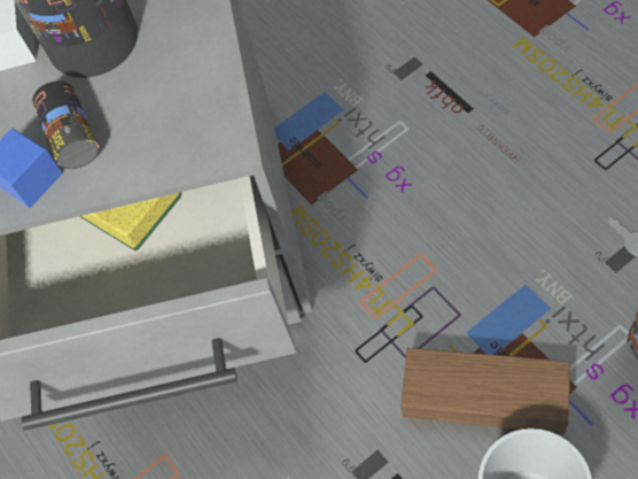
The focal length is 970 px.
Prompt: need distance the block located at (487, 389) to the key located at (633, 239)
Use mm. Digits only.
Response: 216

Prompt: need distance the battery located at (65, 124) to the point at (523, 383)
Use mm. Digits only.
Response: 439

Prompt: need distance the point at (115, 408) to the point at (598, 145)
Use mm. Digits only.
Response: 555

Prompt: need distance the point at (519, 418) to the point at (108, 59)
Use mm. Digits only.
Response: 452

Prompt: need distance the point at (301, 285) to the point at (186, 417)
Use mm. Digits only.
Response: 165

